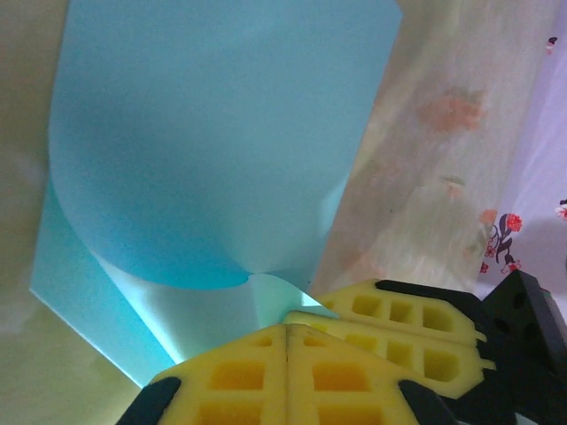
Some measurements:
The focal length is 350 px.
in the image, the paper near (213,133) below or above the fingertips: above
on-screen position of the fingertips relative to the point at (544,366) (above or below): above
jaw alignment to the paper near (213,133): 19 millimeters left, 47 millimeters up
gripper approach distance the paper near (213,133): 16 millimeters
